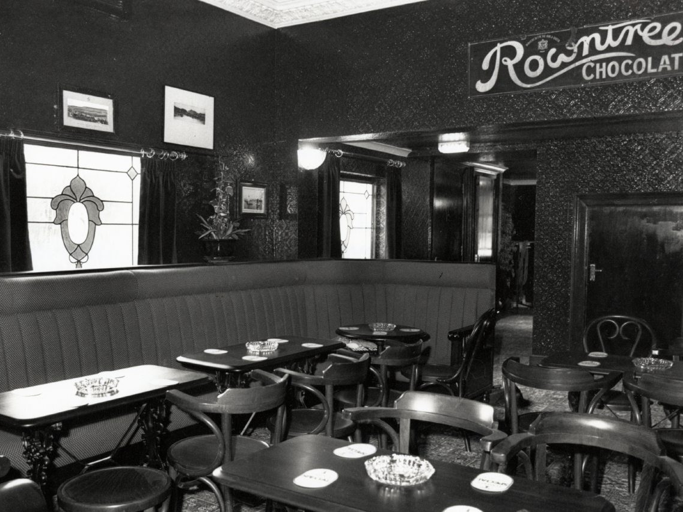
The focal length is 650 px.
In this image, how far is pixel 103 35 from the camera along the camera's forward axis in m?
5.15

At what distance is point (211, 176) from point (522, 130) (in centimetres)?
335

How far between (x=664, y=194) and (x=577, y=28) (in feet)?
10.8

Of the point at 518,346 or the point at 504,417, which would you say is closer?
the point at 504,417

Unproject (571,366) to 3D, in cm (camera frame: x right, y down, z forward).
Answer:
(138, 66, 399)

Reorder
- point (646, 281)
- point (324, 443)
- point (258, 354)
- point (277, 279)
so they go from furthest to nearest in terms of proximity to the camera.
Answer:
point (646, 281)
point (277, 279)
point (258, 354)
point (324, 443)

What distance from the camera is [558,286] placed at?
838 cm

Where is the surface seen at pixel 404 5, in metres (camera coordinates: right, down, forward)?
(0.59, -2.33, 6.11)

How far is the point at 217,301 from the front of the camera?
5.37 m

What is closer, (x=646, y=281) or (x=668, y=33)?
(x=668, y=33)

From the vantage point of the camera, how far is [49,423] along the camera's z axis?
8.49ft

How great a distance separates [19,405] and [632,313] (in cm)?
723

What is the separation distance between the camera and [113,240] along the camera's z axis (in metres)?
5.50

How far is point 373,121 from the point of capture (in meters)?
6.39

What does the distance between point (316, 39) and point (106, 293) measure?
363cm

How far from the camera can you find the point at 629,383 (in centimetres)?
346

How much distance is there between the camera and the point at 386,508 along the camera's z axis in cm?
176

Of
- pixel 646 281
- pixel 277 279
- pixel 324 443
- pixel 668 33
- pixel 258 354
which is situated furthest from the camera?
pixel 646 281

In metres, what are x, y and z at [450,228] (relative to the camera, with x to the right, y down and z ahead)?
(1.76, -0.44, 10.73)

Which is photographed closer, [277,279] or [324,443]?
[324,443]

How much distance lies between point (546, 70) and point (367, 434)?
3261 millimetres

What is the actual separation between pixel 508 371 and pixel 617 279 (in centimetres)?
534

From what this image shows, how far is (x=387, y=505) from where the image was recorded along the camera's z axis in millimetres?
1773
